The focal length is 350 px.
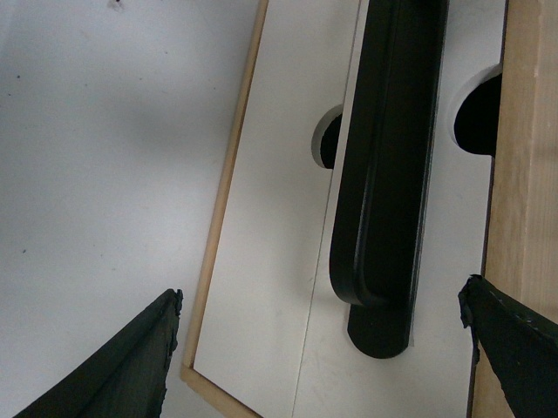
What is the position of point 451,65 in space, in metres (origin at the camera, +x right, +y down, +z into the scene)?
(0.078, -0.067, 0.155)

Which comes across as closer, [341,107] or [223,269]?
[341,107]

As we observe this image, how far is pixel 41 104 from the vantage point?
0.205m

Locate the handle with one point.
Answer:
[392,157]

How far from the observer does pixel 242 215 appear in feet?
0.817

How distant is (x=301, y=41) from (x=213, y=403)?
0.252 metres

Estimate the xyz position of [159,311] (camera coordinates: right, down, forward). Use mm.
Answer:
(-32, 26, 92)

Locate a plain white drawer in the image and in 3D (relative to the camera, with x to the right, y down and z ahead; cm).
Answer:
[271,219], at (-0.5, 0.4, 22.2)

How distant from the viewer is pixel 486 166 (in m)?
0.133

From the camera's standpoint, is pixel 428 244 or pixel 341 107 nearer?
pixel 428 244

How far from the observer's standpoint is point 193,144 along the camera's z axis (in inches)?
10.76

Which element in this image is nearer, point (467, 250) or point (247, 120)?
point (467, 250)

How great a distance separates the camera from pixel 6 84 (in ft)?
0.635

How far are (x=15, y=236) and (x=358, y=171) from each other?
0.638 feet

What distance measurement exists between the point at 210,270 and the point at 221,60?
0.174m

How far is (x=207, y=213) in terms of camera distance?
0.920ft

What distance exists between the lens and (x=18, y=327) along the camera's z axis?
7.81 inches

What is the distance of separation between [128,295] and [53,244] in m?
0.059

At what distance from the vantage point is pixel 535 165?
130 millimetres
